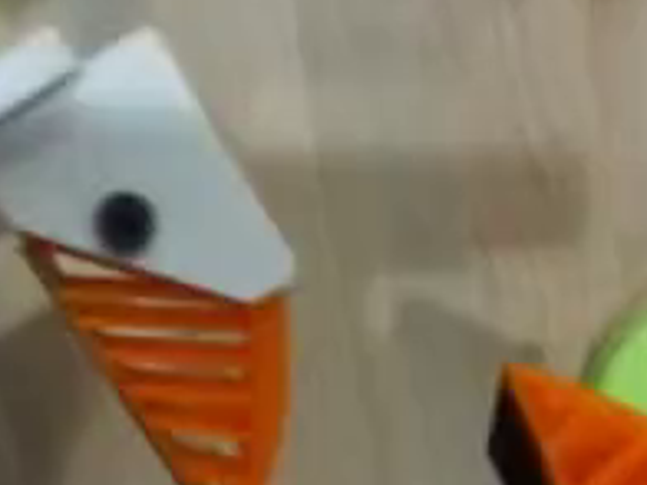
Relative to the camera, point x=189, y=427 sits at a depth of 9.1 inches.
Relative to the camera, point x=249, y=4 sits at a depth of 15.5 inches.
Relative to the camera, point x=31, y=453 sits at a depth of 15.7 inches.
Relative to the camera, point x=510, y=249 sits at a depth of 16.1 inches.
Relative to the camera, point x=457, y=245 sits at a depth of 16.0 inches.
